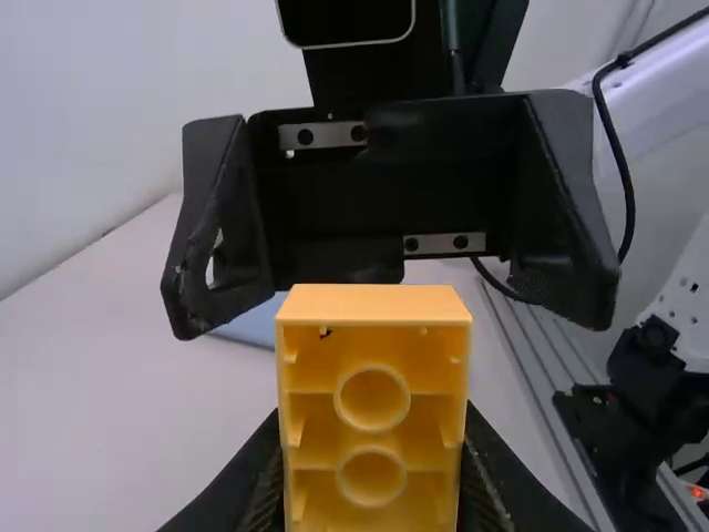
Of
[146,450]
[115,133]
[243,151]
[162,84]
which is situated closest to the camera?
[243,151]

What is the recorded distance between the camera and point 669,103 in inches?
10.07

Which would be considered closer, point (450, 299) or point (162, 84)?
point (450, 299)

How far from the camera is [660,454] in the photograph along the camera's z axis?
421mm

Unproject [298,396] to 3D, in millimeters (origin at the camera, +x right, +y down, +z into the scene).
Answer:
(-12, 23, 80)

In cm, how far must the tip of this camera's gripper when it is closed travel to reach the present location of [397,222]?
8.7

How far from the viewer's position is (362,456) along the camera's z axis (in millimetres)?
82

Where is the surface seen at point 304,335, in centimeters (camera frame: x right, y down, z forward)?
(-1.1, 1.2, 7.9)

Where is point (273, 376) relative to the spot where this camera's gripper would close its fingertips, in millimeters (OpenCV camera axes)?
(-108, 91, 415)

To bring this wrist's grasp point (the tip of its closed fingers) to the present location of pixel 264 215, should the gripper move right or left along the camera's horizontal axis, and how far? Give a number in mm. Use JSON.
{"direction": "left", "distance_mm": 35}

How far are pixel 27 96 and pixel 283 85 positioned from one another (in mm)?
441

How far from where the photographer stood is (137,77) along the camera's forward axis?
2.264 ft

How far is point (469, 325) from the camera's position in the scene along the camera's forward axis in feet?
0.250

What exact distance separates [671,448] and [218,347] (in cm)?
49.5

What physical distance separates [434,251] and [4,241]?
0.565 meters

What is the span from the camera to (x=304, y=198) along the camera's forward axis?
160 millimetres

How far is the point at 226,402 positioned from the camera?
1.489 feet

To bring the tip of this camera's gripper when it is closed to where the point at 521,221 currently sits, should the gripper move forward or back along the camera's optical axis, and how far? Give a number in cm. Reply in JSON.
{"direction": "forward", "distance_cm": 4.7}

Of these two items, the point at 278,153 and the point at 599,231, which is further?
the point at 278,153

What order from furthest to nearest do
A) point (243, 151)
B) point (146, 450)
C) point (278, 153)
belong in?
point (146, 450), point (278, 153), point (243, 151)

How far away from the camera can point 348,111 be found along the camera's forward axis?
0.155 m

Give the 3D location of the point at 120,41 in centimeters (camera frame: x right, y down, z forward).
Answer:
(-35.4, -33.2, 62.1)

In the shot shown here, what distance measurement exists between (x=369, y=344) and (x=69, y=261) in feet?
2.202

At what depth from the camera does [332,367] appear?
79mm

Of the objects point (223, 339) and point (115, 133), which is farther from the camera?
point (115, 133)

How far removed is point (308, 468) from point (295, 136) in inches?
4.57

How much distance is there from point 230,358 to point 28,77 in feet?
1.276
